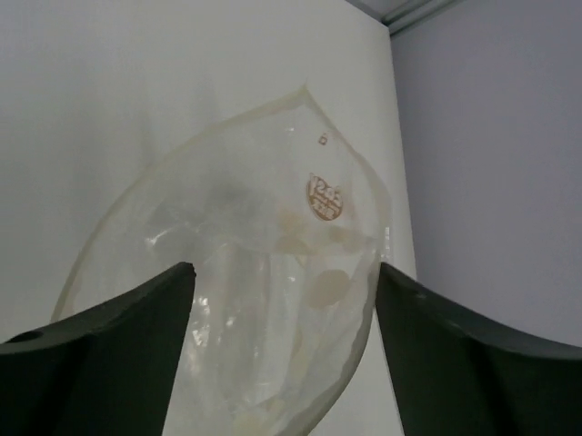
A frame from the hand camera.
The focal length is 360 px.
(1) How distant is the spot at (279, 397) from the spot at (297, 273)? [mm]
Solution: Roughly 118 millimeters.
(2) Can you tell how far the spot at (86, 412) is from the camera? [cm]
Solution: Roughly 7.1 centimeters.
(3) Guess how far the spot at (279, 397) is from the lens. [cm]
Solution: Roughly 33.2 centimeters.
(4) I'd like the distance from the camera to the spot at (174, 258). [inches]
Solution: Roughly 10.8 inches.
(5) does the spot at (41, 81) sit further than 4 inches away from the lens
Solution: Yep.
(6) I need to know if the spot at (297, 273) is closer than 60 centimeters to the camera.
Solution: Yep.
